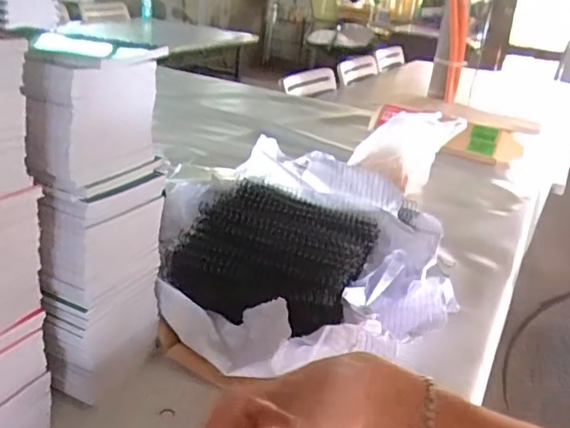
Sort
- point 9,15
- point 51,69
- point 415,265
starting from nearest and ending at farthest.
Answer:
point 51,69, point 415,265, point 9,15

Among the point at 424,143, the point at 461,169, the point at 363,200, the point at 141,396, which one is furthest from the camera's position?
the point at 461,169

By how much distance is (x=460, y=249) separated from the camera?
2.342 ft

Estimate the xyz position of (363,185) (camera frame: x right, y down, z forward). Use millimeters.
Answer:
(85, -31, 594)

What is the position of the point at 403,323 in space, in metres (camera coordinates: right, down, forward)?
(0.117, 0.107, 0.534)

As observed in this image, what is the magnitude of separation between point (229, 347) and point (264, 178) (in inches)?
8.97

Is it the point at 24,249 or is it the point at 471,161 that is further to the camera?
the point at 471,161

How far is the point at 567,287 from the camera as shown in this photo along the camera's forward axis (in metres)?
2.226

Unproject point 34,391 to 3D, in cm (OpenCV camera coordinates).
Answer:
(-17.4, 12.3, 37.7)

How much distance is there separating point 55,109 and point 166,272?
0.709ft

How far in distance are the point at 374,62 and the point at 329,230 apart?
6.188 ft

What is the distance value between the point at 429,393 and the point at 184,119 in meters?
0.916

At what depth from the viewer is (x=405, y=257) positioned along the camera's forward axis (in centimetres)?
54.3

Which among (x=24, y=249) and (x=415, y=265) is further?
(x=415, y=265)

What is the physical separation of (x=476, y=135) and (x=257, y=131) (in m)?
0.438

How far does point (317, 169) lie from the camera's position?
0.616 metres

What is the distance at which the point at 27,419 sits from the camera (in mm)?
376

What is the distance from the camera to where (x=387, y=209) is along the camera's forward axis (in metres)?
0.593

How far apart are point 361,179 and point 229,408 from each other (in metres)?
0.363

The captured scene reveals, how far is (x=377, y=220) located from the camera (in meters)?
0.591

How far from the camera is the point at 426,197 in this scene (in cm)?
86.9

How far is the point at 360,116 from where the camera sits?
134.1 centimetres

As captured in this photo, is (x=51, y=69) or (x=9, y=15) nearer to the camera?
(x=51, y=69)
